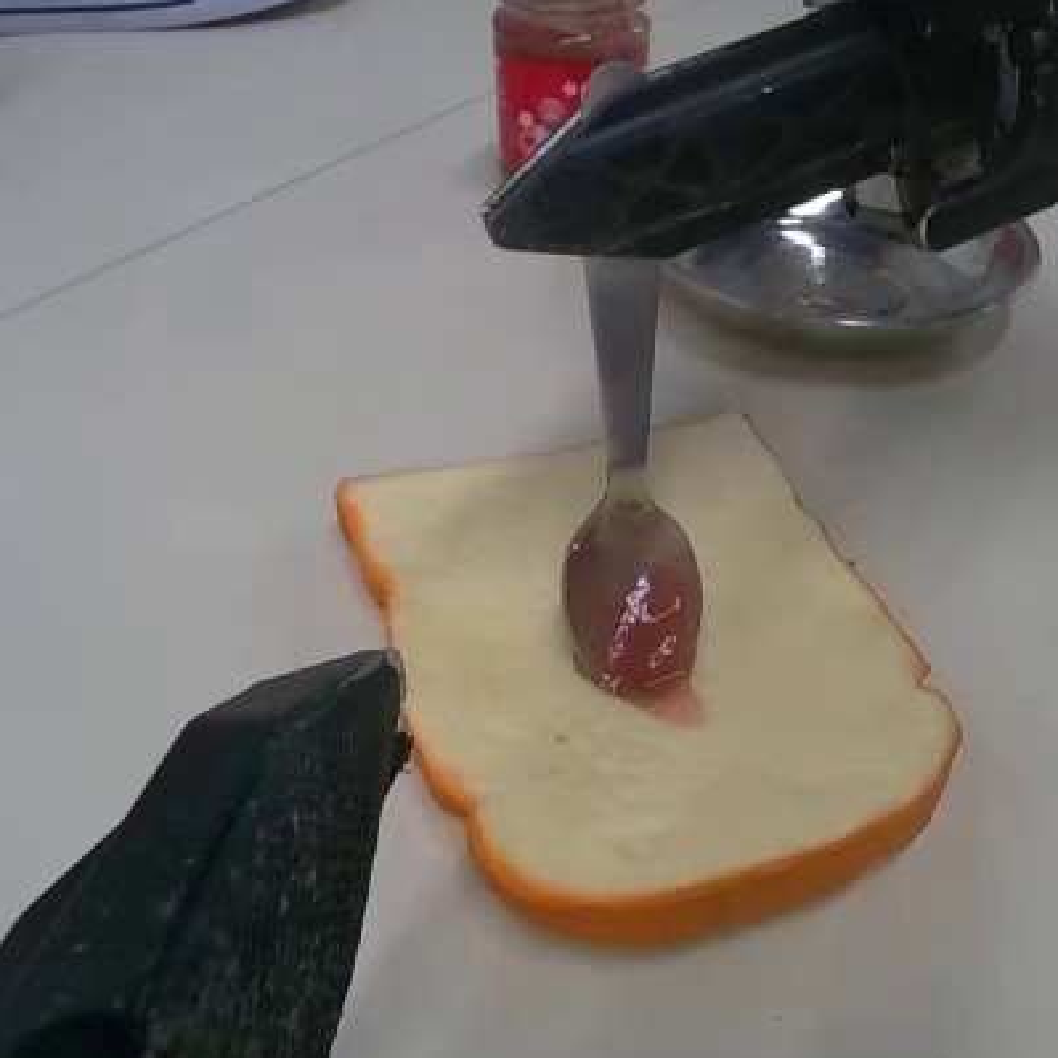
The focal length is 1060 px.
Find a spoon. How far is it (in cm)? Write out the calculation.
Pixel: (632, 571)
Opposite edges: (632, 261), (632, 698)
Span in the image = 698 - 261 = 437 px
Actual span ~ 8.2 cm
Distance from the camera = focal length * actual span / span in the image = 1060 * 8.2 / 437 = 19.9 cm
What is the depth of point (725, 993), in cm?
17.7
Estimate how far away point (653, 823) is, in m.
0.19
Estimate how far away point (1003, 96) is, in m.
0.18
